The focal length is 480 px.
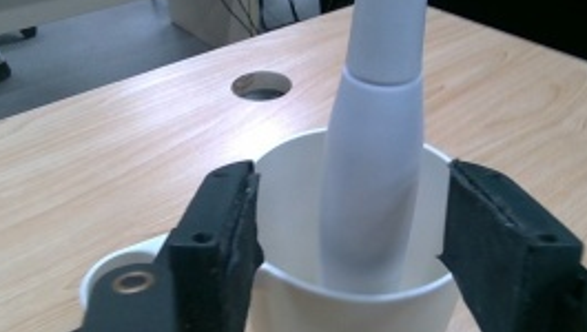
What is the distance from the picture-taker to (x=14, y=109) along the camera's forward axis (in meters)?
1.504

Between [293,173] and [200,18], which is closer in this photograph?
[293,173]

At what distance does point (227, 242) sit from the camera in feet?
0.247

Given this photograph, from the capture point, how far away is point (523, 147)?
32.6 cm

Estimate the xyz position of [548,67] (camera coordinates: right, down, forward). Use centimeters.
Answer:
(22.4, -8.7, 41.8)

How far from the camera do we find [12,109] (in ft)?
4.934

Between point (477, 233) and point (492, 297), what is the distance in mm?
12

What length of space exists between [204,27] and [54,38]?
619 mm

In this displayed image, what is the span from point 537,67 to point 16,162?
16.39 inches

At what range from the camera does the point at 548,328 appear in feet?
0.240

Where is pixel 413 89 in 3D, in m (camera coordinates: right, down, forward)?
(0.024, -0.015, 0.097)

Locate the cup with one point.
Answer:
(353, 295)

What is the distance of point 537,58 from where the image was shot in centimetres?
43.1

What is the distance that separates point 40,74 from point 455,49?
1625 millimetres

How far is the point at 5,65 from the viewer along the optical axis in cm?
168.1

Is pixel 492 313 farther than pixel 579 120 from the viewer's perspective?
No

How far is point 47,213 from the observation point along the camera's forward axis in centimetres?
28.1

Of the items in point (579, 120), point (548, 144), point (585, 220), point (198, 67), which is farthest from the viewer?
point (198, 67)
